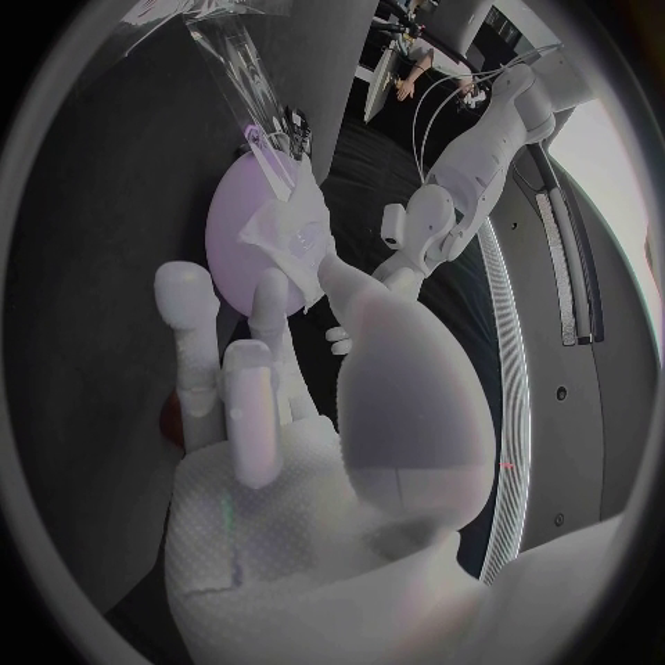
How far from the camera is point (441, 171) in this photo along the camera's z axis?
0.24 m

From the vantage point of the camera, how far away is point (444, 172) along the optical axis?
0.24 meters

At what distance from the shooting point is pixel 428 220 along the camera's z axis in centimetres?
24.6
